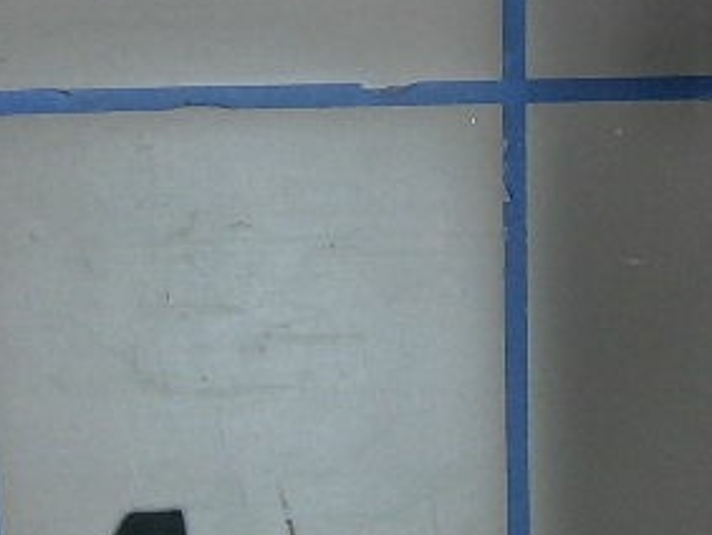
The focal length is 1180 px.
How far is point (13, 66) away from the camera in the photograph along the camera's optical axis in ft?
1.659

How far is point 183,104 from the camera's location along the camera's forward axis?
1.642 ft

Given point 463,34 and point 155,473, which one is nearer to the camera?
point 463,34

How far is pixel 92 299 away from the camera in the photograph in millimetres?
523

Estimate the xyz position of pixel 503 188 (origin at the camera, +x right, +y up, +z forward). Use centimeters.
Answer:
(6.2, 3.3, 49.3)

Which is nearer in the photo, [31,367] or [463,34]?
[463,34]

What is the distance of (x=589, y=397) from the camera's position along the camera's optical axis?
1.663ft

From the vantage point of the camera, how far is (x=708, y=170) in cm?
48.1

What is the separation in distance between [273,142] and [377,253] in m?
0.064

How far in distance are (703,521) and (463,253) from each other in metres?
0.160

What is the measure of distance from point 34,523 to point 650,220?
0.305 meters

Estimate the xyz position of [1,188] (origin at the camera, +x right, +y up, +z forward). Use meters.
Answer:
(-0.150, 0.034, 0.517)

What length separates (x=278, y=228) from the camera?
19.96 inches

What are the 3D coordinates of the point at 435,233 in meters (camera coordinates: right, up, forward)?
(0.034, 0.014, 0.500)

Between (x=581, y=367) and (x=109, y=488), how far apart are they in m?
0.217

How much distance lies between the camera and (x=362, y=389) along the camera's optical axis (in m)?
0.518

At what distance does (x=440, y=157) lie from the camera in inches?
19.41

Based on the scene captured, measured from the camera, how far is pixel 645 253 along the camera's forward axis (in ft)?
1.612

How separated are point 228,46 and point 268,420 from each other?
0.162 metres

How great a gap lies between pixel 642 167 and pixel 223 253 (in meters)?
0.181

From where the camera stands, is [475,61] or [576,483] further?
[576,483]
